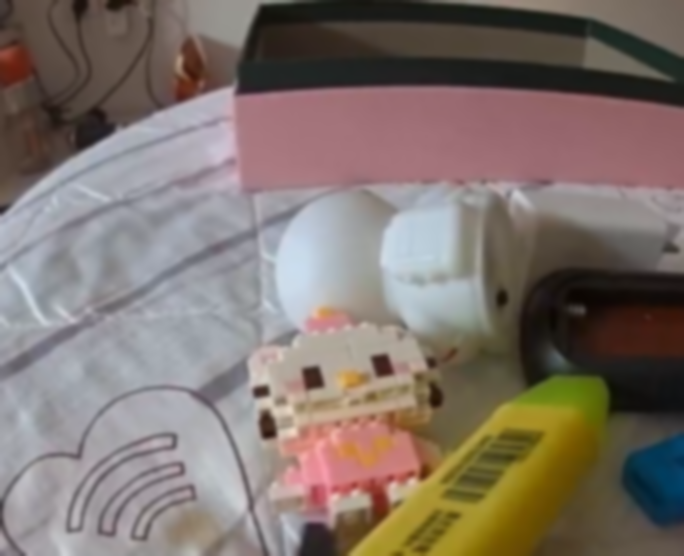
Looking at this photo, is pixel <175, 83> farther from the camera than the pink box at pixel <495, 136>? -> yes
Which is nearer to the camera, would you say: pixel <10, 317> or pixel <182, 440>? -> pixel <182, 440>
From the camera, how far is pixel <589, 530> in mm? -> 117 millimeters
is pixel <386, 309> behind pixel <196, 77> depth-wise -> no
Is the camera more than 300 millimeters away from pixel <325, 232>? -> no
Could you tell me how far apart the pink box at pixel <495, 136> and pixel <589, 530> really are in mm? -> 195 millimeters
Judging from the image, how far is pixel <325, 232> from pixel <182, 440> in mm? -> 67 millimeters
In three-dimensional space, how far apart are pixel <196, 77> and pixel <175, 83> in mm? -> 47 millimeters
